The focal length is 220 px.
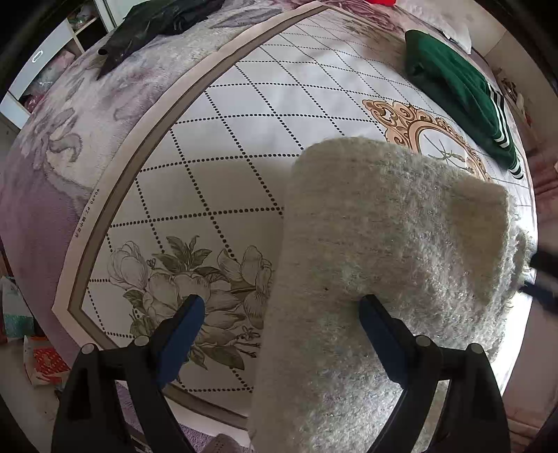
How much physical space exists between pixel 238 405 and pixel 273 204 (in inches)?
8.07

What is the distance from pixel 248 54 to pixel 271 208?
0.823 feet

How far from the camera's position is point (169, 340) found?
0.064 meters

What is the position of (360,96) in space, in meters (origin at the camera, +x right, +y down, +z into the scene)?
(0.108, -0.192, 0.234)

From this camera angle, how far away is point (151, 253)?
0.178m

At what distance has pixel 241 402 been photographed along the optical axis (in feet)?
0.533

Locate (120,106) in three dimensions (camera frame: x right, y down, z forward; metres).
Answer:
(-0.234, -0.189, 0.200)

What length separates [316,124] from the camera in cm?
21.4

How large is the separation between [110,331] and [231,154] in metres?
0.233

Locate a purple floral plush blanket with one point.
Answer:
(52,146)

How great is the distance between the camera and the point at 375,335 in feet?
0.278

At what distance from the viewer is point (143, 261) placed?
176 mm

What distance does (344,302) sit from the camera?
0.108 m

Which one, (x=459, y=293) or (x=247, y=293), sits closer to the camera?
(x=459, y=293)

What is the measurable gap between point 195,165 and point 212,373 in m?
0.206

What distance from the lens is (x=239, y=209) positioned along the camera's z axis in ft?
0.634

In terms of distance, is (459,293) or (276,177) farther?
(276,177)

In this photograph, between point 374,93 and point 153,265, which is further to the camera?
point 374,93
